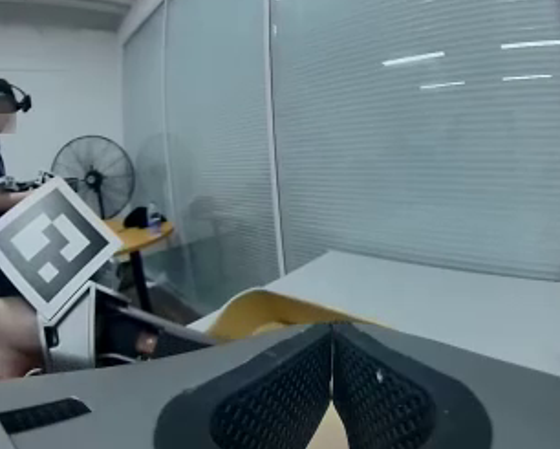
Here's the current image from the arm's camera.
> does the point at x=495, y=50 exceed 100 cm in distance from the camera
No.
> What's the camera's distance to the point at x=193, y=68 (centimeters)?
Maybe 146.5 cm.
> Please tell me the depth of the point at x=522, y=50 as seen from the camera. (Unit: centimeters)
It's roughly 46.2 cm from the lens.
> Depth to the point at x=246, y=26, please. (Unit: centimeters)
Depth: 110.7 cm.
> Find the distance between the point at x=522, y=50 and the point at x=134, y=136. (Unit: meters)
Straight line: 2.679 m.
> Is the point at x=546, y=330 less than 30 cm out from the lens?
No.
